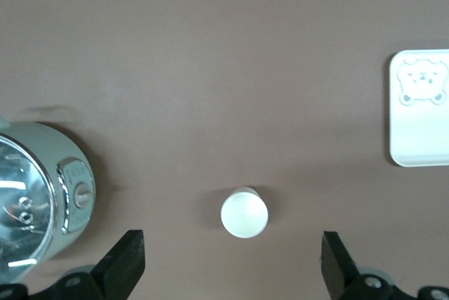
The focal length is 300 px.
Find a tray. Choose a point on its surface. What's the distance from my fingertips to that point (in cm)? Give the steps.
Where the fingertips would meet: pixel (232, 247), depth ≈ 16.4 cm
Tray: pixel (444, 138), depth ≈ 58.6 cm
Ahead = object depth - fingertip depth = 58.6 - 16.4 = 42.2 cm
Right of the fingertips ≈ 38.7 cm
Down from the fingertips ≈ -5.1 cm
Distance = √(ahead² + right² + down²) = √(42.2² + 38.7² + (-5.1)²) = 57.5 cm
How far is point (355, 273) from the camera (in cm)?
11.4
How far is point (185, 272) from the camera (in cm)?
58.9
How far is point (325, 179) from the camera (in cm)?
58.6
